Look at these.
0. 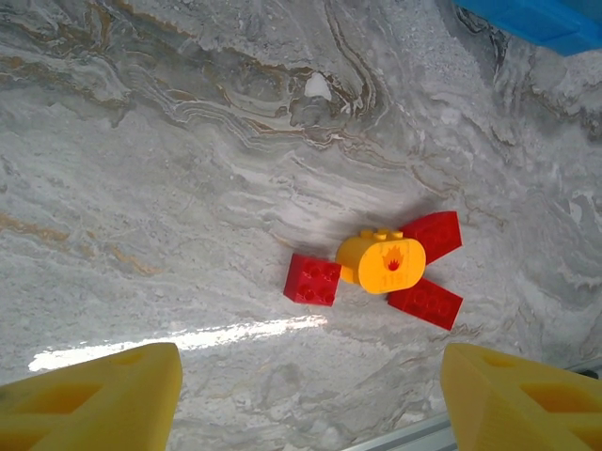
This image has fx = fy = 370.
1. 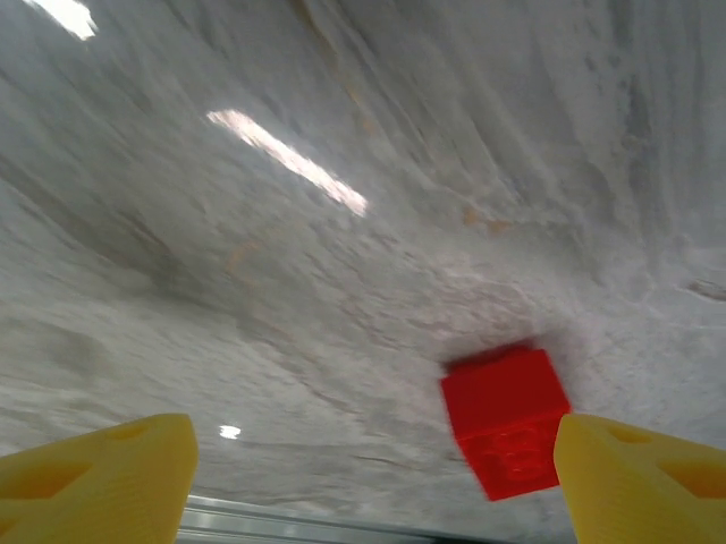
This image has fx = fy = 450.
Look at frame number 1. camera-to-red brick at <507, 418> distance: 11.6 centimetres
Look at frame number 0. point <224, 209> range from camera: 24.1 centimetres
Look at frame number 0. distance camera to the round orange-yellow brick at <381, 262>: 26.6 centimetres
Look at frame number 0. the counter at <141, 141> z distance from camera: 21.3 centimetres
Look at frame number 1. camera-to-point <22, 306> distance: 9.6 centimetres
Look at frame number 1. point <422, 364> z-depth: 13.1 centimetres
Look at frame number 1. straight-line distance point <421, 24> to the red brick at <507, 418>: 9.5 centimetres
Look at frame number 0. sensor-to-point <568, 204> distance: 42.2 centimetres
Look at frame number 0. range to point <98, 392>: 6.6 centimetres
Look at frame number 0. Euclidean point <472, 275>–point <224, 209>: 25.5 centimetres
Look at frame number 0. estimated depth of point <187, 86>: 22.1 centimetres
